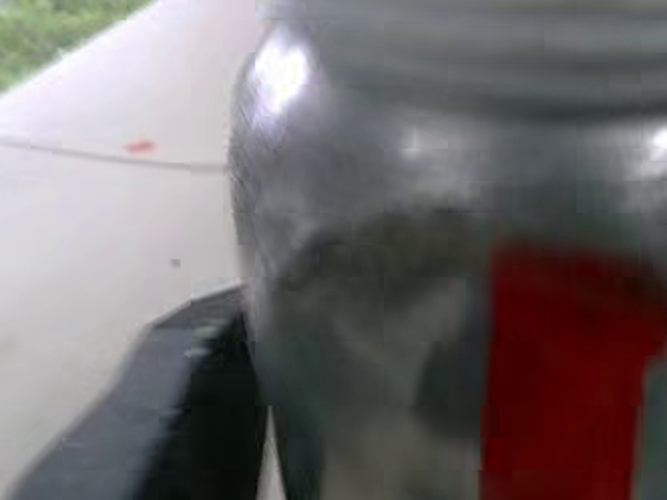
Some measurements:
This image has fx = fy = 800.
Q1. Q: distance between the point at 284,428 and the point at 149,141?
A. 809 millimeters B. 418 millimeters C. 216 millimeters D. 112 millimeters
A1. C

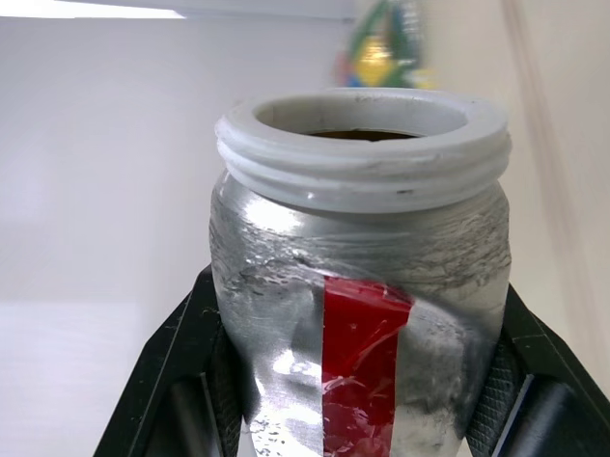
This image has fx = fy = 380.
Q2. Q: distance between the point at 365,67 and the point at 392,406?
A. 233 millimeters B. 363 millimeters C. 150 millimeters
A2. B

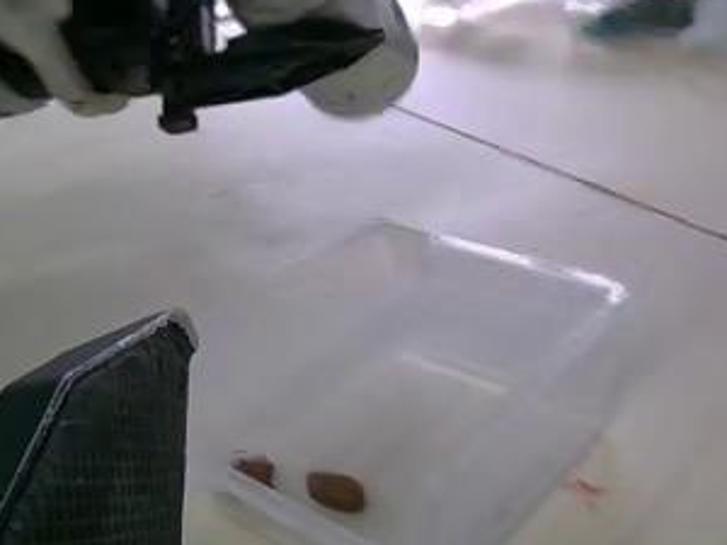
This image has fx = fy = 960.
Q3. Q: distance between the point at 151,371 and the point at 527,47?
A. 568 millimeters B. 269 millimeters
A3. A

